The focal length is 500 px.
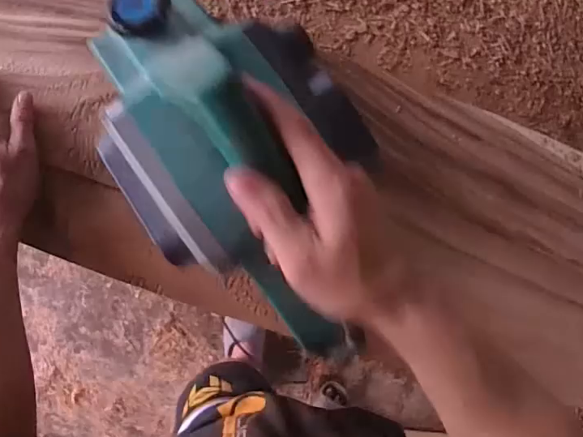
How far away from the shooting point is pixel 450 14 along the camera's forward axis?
50.8cm

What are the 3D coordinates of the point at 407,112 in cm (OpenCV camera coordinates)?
(10.8, -9.6, 44.3)

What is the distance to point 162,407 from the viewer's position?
4.408ft

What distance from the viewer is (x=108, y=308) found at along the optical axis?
1.340 metres

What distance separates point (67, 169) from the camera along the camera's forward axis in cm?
41.7

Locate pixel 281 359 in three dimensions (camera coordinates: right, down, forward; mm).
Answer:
(-26, 412, 1421)

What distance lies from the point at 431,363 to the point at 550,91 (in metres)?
0.396

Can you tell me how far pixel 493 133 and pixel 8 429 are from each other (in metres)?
0.498

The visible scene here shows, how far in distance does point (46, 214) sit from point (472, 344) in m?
0.370

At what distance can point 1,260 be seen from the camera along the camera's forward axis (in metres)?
0.355

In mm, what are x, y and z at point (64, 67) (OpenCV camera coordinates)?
(-213, -143, 422)

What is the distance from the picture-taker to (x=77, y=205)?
42.2cm

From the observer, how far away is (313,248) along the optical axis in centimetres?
25.9

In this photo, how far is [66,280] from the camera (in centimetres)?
135.6

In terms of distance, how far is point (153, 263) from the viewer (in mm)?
425
